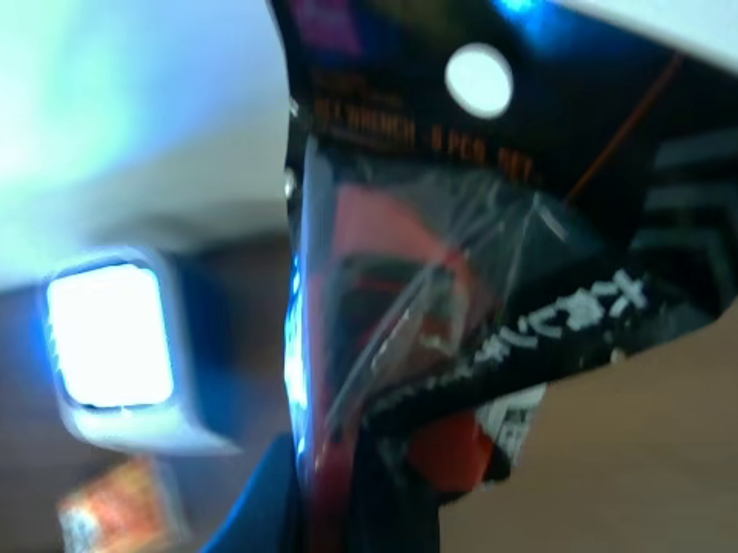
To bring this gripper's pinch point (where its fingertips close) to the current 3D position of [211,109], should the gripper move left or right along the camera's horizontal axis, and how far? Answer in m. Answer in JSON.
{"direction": "left", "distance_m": 0.067}

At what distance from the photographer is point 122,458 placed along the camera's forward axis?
0.340 meters

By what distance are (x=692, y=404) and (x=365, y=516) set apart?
24.1 centimetres

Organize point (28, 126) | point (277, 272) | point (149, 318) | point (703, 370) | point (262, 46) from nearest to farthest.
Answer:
point (262, 46)
point (28, 126)
point (703, 370)
point (149, 318)
point (277, 272)

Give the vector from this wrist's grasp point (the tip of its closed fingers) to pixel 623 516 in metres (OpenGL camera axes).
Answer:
(0.128, -0.078, -0.150)

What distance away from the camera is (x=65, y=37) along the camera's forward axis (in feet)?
0.599

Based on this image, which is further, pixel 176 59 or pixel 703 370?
pixel 703 370

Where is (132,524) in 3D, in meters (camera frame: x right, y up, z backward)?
(-0.154, -0.162, -0.310)

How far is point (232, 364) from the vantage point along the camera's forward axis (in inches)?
12.97

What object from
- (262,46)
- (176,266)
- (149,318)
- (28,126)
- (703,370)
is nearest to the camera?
(262,46)

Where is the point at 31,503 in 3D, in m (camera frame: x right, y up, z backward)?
(-0.258, -0.174, -0.355)

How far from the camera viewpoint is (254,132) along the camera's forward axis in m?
0.257

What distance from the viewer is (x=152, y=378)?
27.1 cm

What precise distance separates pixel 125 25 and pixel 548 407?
26.2cm

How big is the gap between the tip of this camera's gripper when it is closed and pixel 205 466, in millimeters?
260

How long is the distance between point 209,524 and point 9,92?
0.267 metres

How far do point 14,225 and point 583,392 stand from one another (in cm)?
37.5

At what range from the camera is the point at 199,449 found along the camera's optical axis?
1.055ft

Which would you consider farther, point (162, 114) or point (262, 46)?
point (162, 114)

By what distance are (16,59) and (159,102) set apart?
0.059m

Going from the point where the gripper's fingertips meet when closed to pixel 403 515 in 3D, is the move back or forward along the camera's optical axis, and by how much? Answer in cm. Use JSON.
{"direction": "back", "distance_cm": 3.1}

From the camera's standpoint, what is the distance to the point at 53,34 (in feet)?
0.594

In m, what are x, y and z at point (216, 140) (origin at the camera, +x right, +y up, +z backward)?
(-0.082, 0.073, -0.259)

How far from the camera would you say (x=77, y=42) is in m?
0.186

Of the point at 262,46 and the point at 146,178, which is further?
the point at 146,178

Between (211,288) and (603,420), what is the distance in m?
0.254

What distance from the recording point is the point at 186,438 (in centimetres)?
30.5
